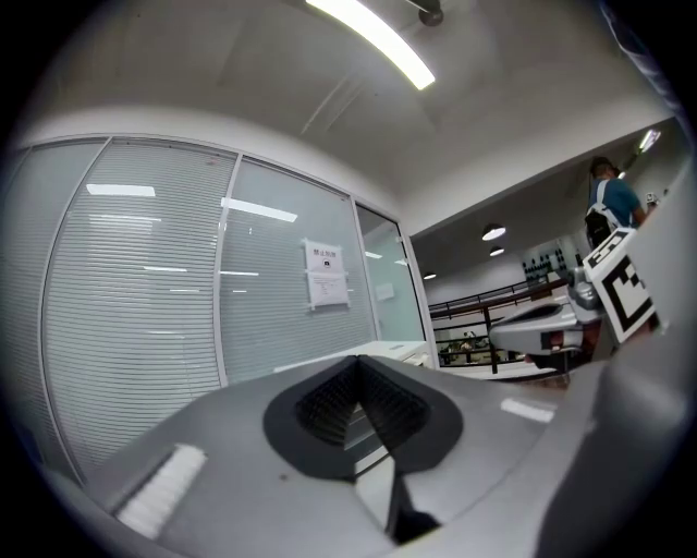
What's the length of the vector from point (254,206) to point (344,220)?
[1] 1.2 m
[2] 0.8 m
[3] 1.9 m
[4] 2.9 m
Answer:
2
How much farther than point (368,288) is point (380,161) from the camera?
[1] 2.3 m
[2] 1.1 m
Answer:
2
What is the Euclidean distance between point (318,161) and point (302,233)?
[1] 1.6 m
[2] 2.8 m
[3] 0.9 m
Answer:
3
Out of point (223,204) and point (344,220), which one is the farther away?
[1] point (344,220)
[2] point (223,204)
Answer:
1
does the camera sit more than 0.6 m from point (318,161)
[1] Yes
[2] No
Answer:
1
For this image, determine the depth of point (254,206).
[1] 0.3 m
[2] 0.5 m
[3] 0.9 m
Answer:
3
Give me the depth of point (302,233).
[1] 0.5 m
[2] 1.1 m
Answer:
2
